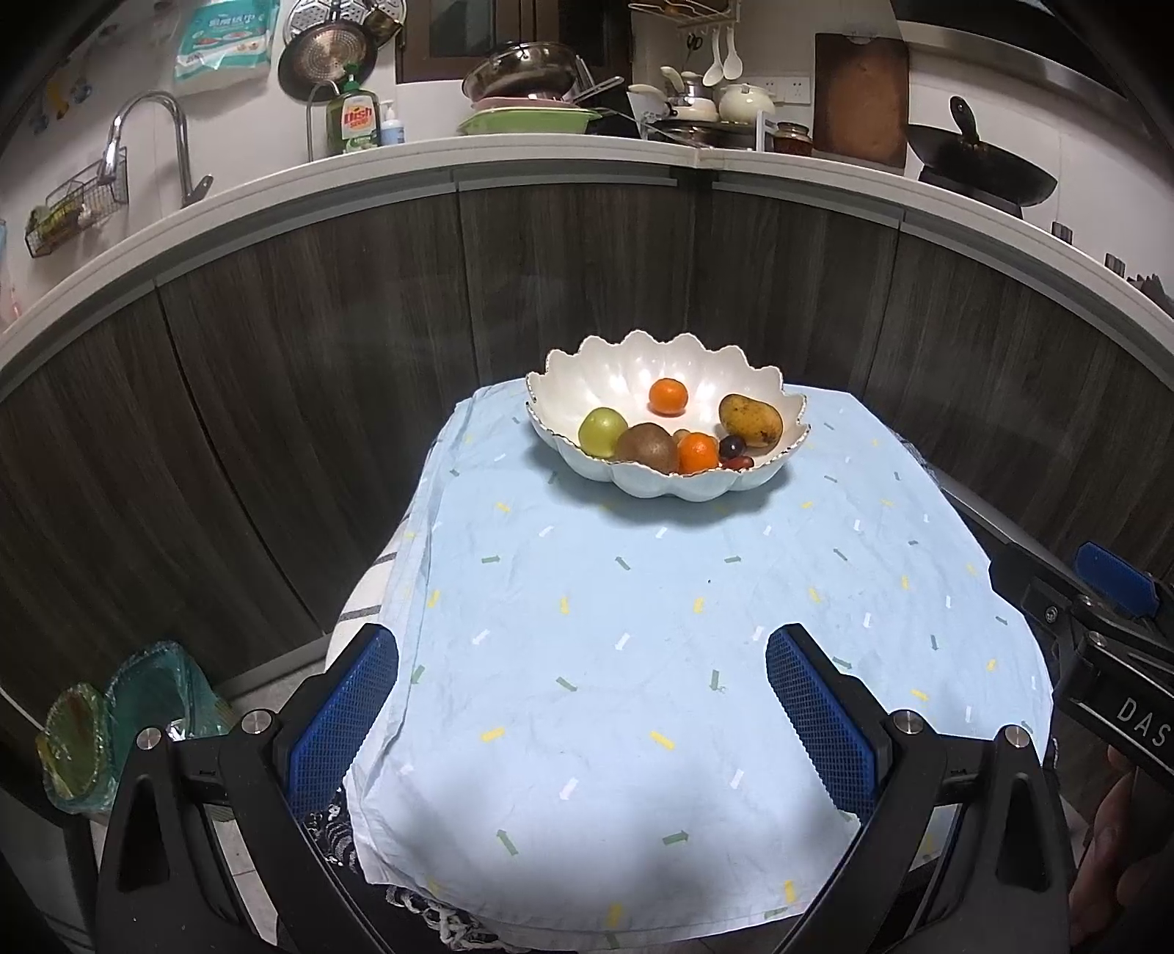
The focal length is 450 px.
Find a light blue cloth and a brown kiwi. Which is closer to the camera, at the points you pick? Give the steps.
Light blue cloth: at (585, 710), depth ≈ 25.0 cm
Brown kiwi: at (650, 445), depth ≈ 36.7 cm
Depths: 25.0 < 36.7
Answer: light blue cloth
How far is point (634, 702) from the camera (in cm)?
25.4
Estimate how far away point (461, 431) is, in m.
0.47
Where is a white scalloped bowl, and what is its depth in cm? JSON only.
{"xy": [601, 376], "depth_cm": 51.5}
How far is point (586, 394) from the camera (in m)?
0.50
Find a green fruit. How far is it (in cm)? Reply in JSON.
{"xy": [601, 428], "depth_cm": 41.0}
